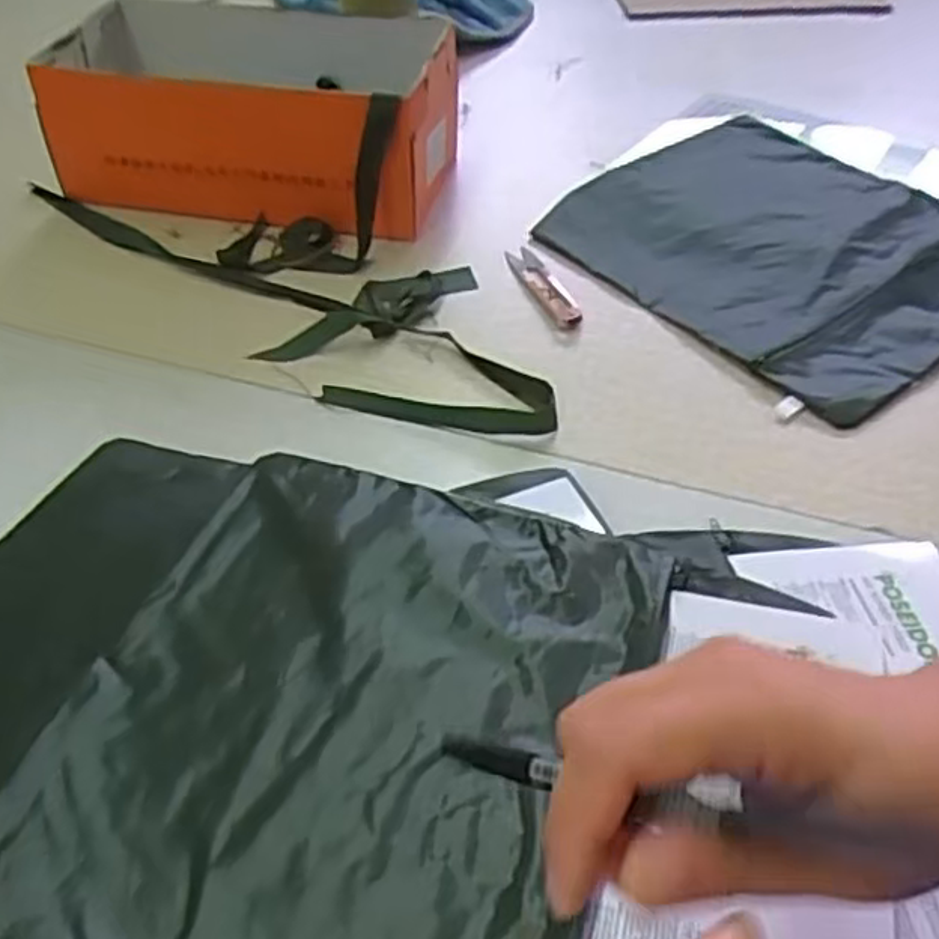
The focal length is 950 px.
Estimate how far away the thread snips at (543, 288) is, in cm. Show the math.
Edge pixels: (508, 251), (572, 329)
Real size ≈ 6.8 cm
Size in the image = sqrt((572 - 508)^2 + (329 - 251)^2) = 101 px
Depth = focal length * real size / size in the image = 950 * 6.8 / 101 = 64.0 cm
